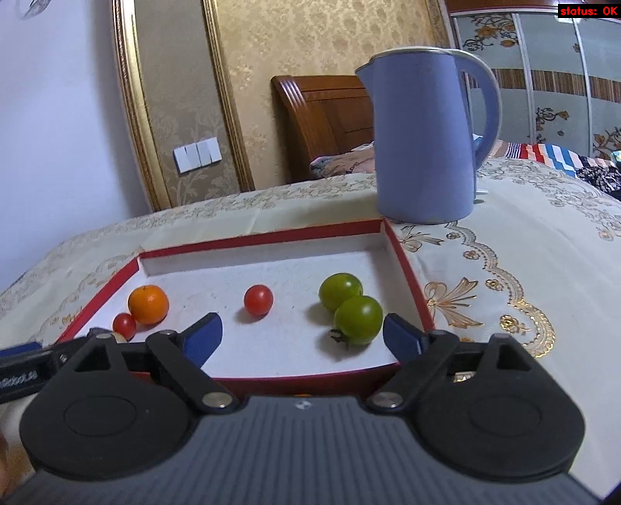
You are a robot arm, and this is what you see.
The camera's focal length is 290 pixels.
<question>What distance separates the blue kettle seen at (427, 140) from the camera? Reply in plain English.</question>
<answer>About 32 centimeters from the camera.</answer>
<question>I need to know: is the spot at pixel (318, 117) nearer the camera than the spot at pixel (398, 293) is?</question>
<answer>no</answer>
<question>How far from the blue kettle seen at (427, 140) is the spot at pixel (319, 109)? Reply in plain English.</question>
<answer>Estimated: 103 centimeters.</answer>
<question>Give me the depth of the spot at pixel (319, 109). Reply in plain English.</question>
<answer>Approximately 122 centimeters.</answer>
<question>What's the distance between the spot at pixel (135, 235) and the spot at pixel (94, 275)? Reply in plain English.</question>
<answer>About 17 centimeters, straight-line.</answer>
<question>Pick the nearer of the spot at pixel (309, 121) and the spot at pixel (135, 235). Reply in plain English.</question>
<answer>Closer: the spot at pixel (135, 235)</answer>
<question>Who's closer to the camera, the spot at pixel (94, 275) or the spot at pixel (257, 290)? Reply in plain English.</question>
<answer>Looks like the spot at pixel (257, 290).</answer>
